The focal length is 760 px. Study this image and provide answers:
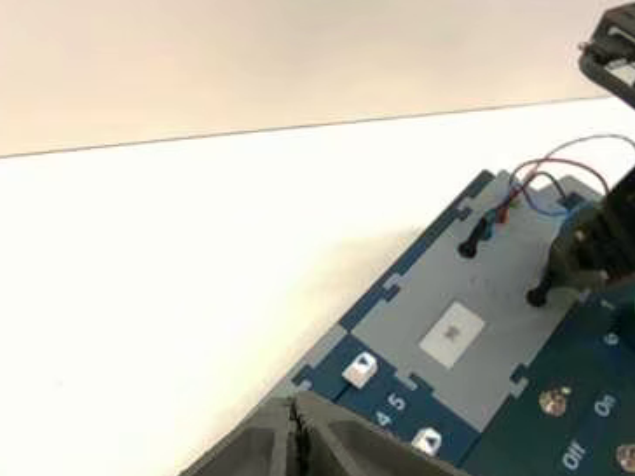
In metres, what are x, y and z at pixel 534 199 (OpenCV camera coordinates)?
(0.160, -0.027, 0.586)

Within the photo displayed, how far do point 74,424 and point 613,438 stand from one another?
0.339 m

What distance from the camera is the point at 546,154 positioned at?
0.759 meters

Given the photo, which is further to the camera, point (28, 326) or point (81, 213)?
point (81, 213)

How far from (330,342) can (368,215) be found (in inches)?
8.43

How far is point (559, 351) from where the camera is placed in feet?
1.642

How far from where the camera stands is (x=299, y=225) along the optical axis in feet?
2.080

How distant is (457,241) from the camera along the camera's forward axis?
0.541 metres

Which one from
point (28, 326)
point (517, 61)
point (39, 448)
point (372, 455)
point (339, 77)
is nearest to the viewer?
point (372, 455)

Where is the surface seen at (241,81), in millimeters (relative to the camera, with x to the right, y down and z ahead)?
(-65, -130, 637)

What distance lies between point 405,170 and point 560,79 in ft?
0.664

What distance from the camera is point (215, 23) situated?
0.581 metres

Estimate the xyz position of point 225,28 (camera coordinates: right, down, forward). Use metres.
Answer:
(-0.072, -0.160, 0.588)

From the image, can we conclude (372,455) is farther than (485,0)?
No

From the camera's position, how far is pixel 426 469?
0.099 meters

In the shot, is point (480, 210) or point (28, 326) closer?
point (28, 326)

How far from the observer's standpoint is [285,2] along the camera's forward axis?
0.589 meters

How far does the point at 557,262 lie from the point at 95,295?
32.2cm

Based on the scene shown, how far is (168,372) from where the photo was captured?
1.712 feet

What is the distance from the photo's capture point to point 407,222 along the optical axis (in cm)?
66.3

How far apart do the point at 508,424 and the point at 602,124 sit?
0.450 metres

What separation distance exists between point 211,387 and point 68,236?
16.9cm

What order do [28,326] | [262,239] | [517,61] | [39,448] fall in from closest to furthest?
1. [39,448]
2. [28,326]
3. [262,239]
4. [517,61]
